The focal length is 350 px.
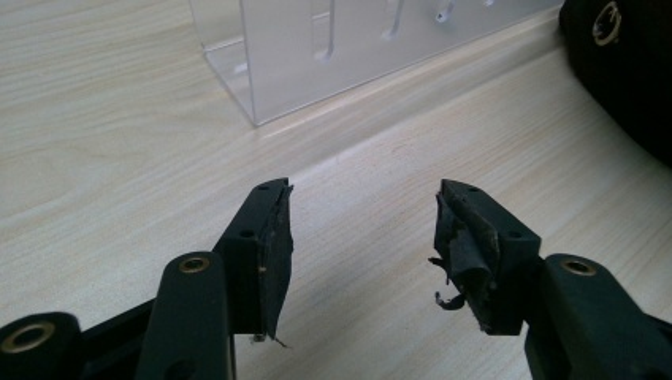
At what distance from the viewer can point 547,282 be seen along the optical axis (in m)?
0.066

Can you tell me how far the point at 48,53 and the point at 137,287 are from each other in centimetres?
14.8

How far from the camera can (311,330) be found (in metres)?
0.126

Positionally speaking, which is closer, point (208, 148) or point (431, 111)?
point (208, 148)

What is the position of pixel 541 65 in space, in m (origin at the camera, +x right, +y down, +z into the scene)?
(0.136, -0.083, 0.226)

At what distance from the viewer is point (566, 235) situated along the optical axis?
0.159 m

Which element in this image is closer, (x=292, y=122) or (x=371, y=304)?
(x=371, y=304)

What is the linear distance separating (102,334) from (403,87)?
0.182 m

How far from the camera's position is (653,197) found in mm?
177

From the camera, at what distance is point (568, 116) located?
20.2 centimetres

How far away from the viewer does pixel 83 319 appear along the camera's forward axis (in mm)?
120

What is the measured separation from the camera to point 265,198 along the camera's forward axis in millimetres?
91

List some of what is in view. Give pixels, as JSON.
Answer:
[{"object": "clear plastic rack", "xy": [349, 48]}]

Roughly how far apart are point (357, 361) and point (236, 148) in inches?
4.23

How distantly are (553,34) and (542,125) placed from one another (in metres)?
0.101

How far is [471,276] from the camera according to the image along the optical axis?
0.080m

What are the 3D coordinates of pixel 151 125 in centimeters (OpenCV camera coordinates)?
(-9.0, -3.1, 16.7)
